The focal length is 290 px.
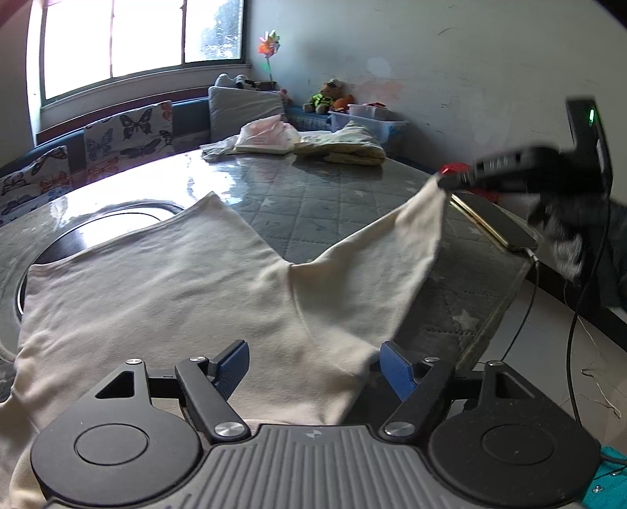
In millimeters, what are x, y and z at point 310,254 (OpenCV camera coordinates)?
(-6, -22, 299)

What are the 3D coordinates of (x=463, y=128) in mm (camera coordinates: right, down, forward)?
(836, -837, 1346)

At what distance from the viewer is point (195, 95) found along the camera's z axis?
197.6 centimetres

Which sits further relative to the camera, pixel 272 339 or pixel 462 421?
pixel 272 339

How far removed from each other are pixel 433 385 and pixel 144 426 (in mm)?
84

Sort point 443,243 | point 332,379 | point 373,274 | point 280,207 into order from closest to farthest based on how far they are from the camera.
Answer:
point 332,379 < point 373,274 < point 443,243 < point 280,207

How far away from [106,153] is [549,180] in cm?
195.7

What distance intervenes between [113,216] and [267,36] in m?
2.27

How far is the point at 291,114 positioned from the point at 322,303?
2150 mm

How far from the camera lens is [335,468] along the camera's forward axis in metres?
0.05

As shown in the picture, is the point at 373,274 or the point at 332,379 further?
the point at 373,274

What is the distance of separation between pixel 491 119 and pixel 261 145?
1.36 m

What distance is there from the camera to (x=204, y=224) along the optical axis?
32.6 cm

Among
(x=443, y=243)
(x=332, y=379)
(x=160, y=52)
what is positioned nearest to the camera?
(x=332, y=379)

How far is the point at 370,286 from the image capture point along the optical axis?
256 millimetres

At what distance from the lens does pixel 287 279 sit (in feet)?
0.79

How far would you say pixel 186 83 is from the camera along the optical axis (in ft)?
6.71

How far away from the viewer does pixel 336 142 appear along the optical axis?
1.930ft

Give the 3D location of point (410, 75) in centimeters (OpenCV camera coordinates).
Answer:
(57.4, -122.5, 141.0)

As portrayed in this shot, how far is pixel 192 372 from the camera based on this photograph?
0.299 ft

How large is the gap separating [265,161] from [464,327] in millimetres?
479

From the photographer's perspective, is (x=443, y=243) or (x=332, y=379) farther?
(x=443, y=243)

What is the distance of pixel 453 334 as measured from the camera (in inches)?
8.75
